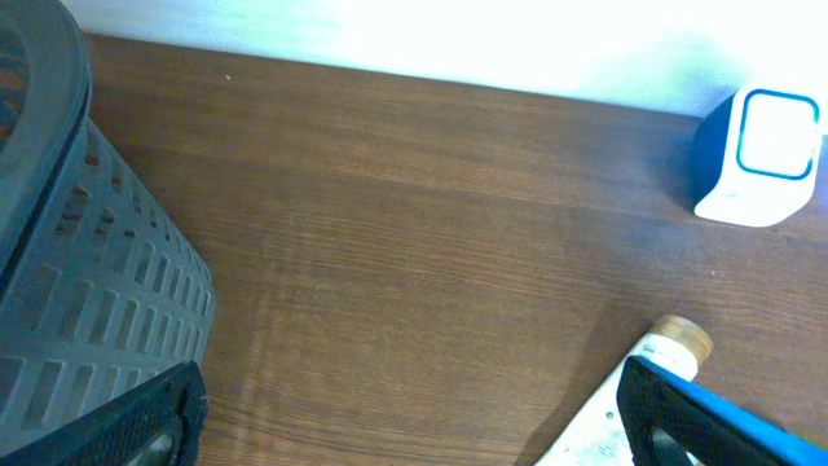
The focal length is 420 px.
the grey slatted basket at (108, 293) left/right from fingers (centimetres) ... 16.3 left
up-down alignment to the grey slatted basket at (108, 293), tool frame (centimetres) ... 5.3 down
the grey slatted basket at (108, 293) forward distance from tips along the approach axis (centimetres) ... 11.4
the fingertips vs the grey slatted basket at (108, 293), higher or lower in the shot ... lower
